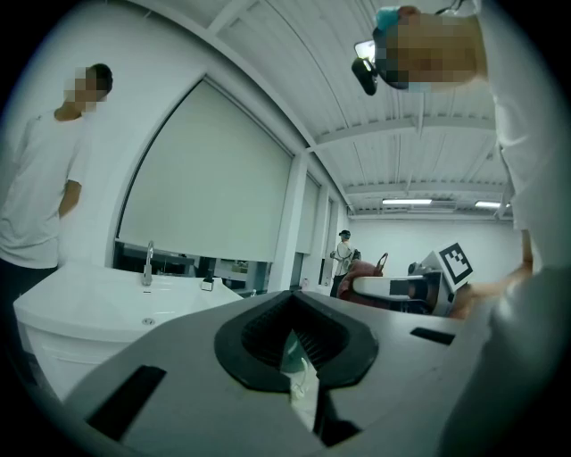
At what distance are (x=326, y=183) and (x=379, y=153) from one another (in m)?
1.154

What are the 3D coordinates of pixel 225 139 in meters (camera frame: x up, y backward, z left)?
(0.842, -1.096, 0.592)

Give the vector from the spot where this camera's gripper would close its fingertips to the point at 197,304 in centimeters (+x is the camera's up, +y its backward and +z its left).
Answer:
(-38.7, -50.9, 51.3)

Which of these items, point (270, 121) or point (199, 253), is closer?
point (199, 253)

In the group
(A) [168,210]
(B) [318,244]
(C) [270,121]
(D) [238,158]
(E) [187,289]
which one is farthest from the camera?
(B) [318,244]

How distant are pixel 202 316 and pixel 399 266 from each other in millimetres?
4225

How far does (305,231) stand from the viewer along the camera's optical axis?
7.660 feet

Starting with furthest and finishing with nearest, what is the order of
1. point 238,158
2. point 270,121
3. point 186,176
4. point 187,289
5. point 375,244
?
point 375,244, point 270,121, point 238,158, point 186,176, point 187,289

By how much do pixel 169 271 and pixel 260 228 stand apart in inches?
45.23

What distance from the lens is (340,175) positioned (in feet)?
8.853

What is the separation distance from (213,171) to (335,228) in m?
2.756

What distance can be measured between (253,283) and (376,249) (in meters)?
3.275

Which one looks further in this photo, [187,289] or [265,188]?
[265,188]

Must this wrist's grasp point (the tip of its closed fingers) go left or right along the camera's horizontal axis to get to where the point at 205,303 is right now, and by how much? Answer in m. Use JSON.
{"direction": "left", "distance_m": 0.477}

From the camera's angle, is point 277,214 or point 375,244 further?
point 375,244

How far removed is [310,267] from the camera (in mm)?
2489

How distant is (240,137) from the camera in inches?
48.27

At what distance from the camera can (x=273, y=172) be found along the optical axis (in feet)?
5.377

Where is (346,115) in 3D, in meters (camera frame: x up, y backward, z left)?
(1.468, -1.383, -0.783)

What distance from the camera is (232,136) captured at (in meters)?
1.151

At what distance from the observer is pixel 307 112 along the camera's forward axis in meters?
1.462

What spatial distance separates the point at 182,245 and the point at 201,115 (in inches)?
44.67

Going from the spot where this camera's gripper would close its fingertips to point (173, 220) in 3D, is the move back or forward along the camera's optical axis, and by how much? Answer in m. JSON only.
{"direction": "forward", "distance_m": 0.695}

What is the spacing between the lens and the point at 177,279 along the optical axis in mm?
683

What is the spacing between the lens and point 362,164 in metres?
2.227

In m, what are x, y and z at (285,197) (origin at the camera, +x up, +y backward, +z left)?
(0.407, -1.826, 0.013)

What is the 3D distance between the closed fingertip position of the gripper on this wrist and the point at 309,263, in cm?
252.4
